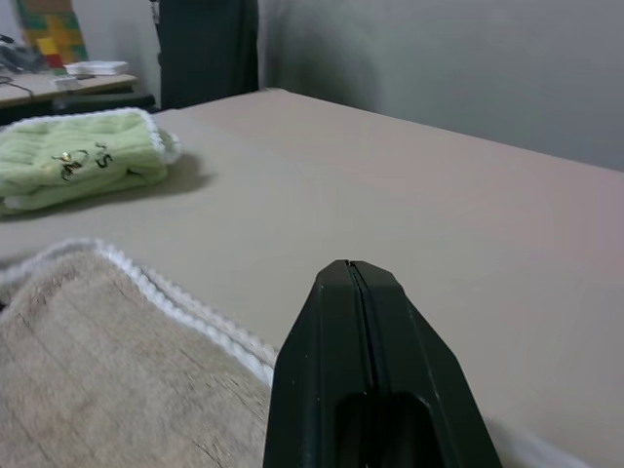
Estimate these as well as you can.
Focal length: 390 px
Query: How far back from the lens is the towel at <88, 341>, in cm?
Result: 20.9 centimetres.
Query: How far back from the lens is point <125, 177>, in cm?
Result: 37.3 centimetres.
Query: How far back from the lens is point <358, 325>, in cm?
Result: 6.6 centimetres.
